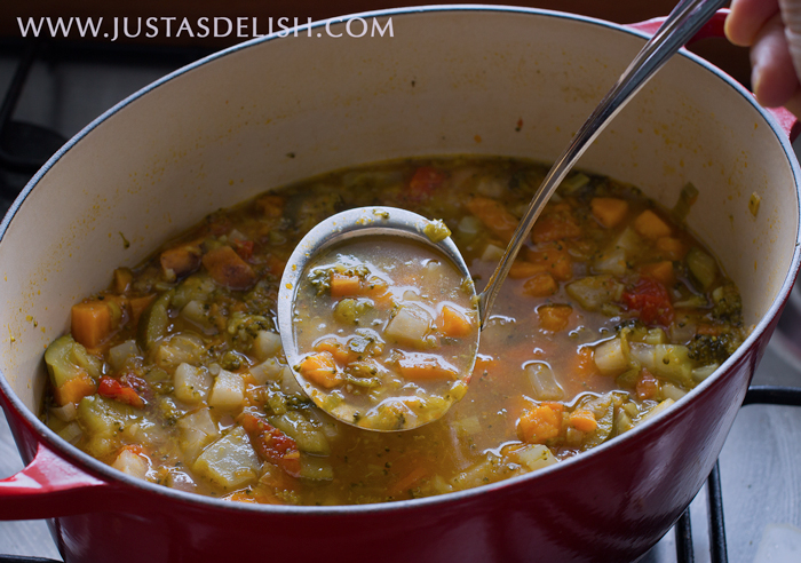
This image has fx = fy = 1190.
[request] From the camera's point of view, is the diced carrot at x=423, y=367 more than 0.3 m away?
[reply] yes
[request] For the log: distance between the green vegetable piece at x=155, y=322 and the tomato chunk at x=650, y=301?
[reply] About 0.221 m apart.
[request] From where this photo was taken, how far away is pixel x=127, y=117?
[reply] 0.511 m, roughly.
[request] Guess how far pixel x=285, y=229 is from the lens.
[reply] The depth is 0.573 m.
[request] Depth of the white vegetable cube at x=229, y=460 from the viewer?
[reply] It's roughly 0.480 m from the lens.
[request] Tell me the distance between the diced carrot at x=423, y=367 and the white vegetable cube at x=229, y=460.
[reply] My estimate is 0.088 m.
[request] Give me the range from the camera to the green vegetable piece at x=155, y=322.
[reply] It's 0.527 m away.
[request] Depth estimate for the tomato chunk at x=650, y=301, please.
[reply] Approximately 0.532 m.
